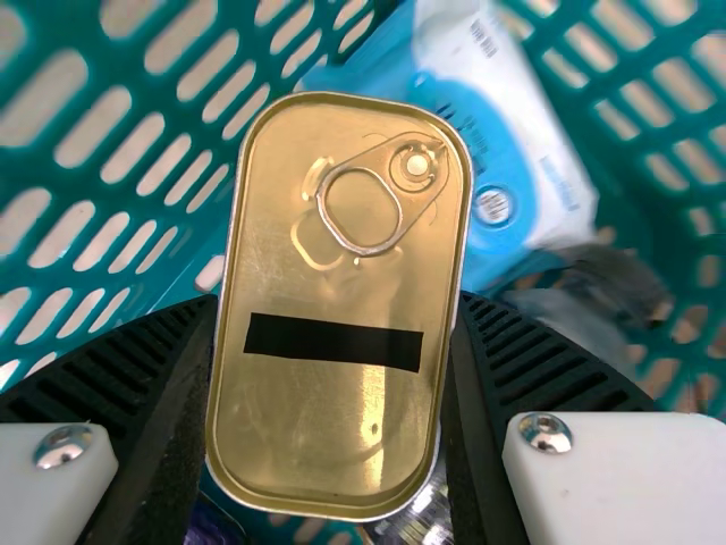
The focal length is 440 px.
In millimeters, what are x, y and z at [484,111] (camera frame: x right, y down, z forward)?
(50, -63, 182)

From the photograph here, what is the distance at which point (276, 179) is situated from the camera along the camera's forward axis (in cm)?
11.6

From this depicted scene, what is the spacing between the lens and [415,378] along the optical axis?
0.370 feet

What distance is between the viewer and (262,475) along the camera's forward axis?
0.360 feet

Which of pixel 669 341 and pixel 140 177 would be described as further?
pixel 669 341

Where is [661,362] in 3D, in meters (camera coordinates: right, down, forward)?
(0.135, 0.044, 0.198)

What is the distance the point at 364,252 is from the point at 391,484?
59 mm

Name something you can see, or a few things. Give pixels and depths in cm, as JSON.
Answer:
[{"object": "gold tin", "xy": [323, 421], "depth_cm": 11.1}]

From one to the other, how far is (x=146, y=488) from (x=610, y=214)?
0.245 m

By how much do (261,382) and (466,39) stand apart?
15.3 centimetres

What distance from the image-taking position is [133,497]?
0.219 feet

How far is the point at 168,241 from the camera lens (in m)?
0.189

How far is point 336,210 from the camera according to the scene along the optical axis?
116 millimetres

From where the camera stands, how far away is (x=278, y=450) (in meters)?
0.111

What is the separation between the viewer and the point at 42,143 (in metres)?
0.104

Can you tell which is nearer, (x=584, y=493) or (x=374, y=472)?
(x=584, y=493)

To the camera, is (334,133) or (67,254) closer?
(334,133)

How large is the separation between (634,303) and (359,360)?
140 millimetres
